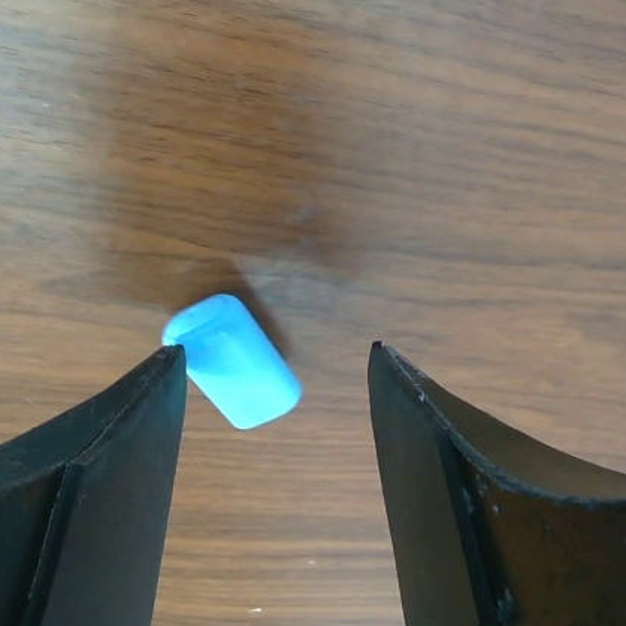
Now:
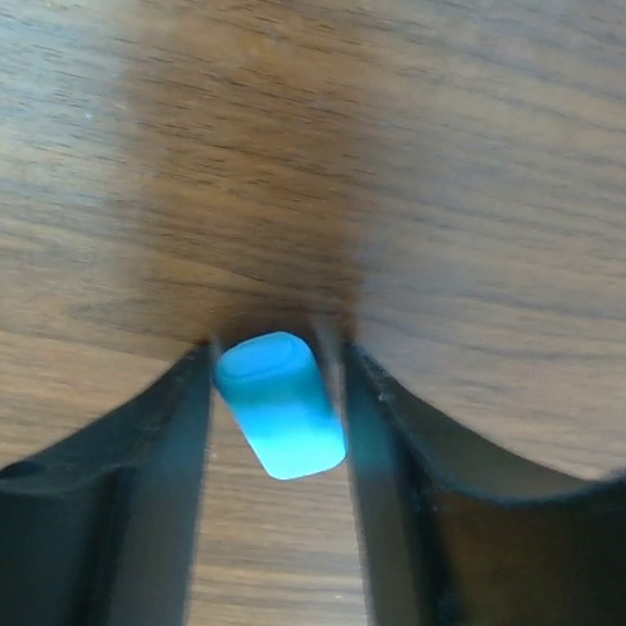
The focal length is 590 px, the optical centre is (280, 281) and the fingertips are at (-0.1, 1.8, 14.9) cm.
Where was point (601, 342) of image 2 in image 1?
[513, 287]
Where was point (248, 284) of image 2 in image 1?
[196, 251]
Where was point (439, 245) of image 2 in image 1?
[359, 205]
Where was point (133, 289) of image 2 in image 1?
[95, 261]
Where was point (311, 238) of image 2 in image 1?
[247, 204]
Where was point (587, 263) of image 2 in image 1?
[489, 214]
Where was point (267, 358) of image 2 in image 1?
[202, 317]
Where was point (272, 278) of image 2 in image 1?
[217, 244]
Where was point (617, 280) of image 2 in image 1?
[517, 228]
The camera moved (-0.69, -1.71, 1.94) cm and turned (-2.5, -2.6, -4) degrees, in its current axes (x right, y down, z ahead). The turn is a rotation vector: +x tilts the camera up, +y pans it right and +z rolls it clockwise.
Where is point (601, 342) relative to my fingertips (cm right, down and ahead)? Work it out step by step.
Same point in image 1: (513, 287)
Lens distortion: small
With the camera's turn undone = (513, 287) rotated by (2.5, 2.6, 4) degrees = (544, 279)
Disparity in y = 279 - 342 = -63 px
Pixels from centre = 279 - 281 = -2 px
Depth = (focal length * move down - pixels from centre * move ahead) / disparity = (590 * (-1.71) - (-2) * 1.94) / (-63) = (-1008.9 - (-3.88)) / (-63) = -1005.02 / (-63) = 16.0 cm
Right of the camera = (x - centre x) * depth / focal length = (601 - 280) * 16.0 / 590 = 8.7 cm
Down from the camera = (y - centre y) * depth / focal length = (342 - 281) * 16.0 / 590 = 1.7 cm
Offset = (right, down, depth) - fingertips = (8.7, 1.7, 16.0) - (-0.1, 1.8, 14.9) = (8.8, -0.1, 1.1) cm
Would closing now pinch that exact spot? no
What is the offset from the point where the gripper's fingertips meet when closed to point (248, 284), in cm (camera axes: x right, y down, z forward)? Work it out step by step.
Same point in image 1: (196, 251)
Lens distortion: small
With the camera's turn undone = (196, 251) rotated by (2.5, 2.6, 4) degrees = (226, 221)
Disparity in y = 221 - 284 = -63 px
Pixels from centre = 221 - 281 = -60 px
Depth = (focal length * move down - pixels from centre * move ahead) / disparity = (590 * (-1.71) - (-60) * 1.94) / (-63) = (-1008.9 - (-116.4)) / (-63) = -892.5 / (-63) = 14.2 cm
Right of the camera = (x - centre x) * depth / focal length = (248 - 280) * 14.2 / 590 = -0.8 cm
Down from the camera = (y - centre y) * depth / focal length = (284 - 281) * 14.2 / 590 = 0.1 cm
Offset = (right, down, depth) - fingertips = (-0.8, 0.1, 14.2) - (-0.1, 1.8, 14.9) = (-0.7, -1.7, -0.7) cm
Would closing now pinch that exact spot? maybe
